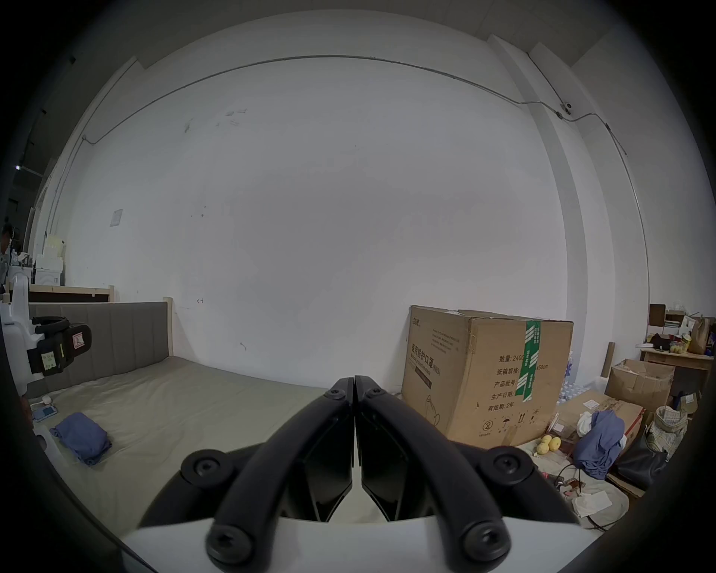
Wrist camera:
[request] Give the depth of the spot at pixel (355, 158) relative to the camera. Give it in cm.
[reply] That's 114.4cm.
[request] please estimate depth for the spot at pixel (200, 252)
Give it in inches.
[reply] It's roughly 42.8in from the lens.
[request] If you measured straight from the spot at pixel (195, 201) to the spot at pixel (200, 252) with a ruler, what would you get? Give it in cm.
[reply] The distance is about 38.1cm.
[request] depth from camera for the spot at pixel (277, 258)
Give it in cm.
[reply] Approximately 111.1cm.
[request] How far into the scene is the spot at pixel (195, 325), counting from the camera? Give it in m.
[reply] 1.071m.
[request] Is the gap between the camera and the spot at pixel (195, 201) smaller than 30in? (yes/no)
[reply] No.
